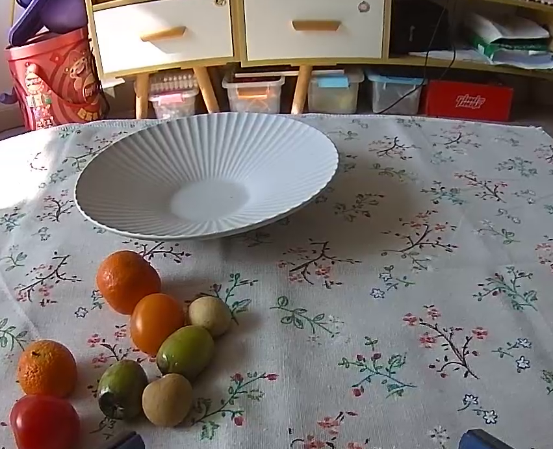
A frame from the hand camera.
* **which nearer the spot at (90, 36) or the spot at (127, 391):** The spot at (127, 391).
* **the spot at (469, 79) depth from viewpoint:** 1.35 meters.
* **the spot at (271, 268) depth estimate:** 0.33 meters.
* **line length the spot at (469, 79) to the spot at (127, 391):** 1.41 meters.
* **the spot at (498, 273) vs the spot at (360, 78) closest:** The spot at (498, 273).
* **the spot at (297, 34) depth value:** 1.21 meters.
